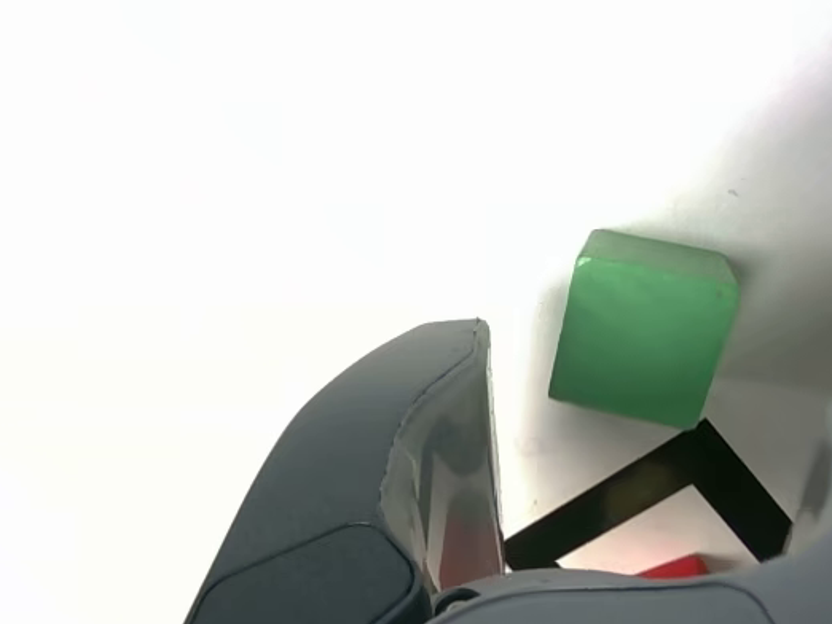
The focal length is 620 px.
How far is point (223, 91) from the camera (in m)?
0.195
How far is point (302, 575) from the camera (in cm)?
6.9
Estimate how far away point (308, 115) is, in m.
0.192
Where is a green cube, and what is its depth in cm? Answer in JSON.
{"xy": [651, 311], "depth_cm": 15.2}
